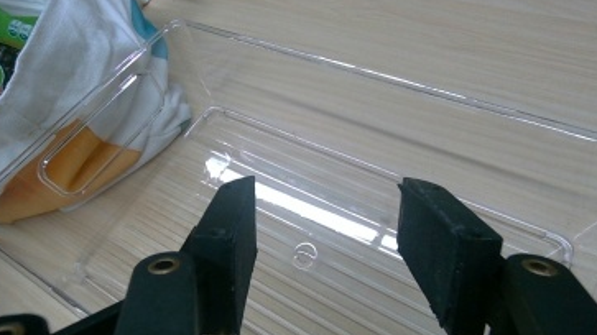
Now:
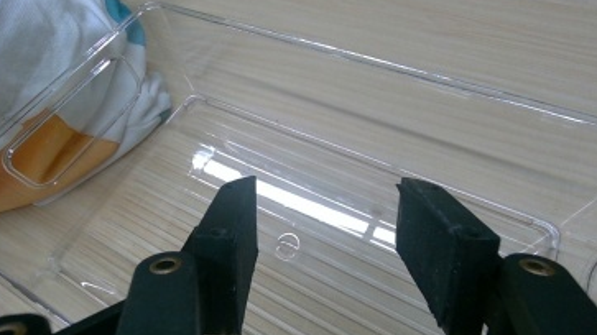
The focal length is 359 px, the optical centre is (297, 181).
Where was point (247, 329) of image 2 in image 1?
[263, 334]
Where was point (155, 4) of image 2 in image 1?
[179, 22]
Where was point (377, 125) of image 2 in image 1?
[391, 138]
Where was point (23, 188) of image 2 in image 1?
[52, 194]
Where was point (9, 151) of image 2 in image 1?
[43, 162]
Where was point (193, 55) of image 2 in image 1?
[212, 68]
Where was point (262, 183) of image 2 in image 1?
[278, 192]
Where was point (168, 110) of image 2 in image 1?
[188, 121]
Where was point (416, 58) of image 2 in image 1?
[429, 73]
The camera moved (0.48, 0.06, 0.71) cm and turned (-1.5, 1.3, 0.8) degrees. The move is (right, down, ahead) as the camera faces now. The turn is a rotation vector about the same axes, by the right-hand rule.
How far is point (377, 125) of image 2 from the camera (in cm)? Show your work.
In image 1: (391, 138)
Lens distortion: small
Corrected for the turn = (391, 138) rotated by (1.5, -1.3, -0.8) degrees = (382, 127)
Shift in x = 382 - 377 = 5 px, too small to triangulate
Depth by eye ≈ 24.0 cm
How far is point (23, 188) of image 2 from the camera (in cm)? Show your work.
In image 1: (52, 194)
Lens distortion: small
Corrected for the turn = (52, 194) rotated by (1.5, -1.3, -0.8) degrees = (40, 188)
Shift in x = 40 - 23 = 17 px
Pixels from centre = 40 - 297 = -257 px
Depth = (focal length * move right - pixels from centre * move ahead) / shift = (359 * 0.48 - (-257) * 0.71) / 17 = (172.32 - (-182.47)) / 17 = 354.79 / 17 = 20.9 cm
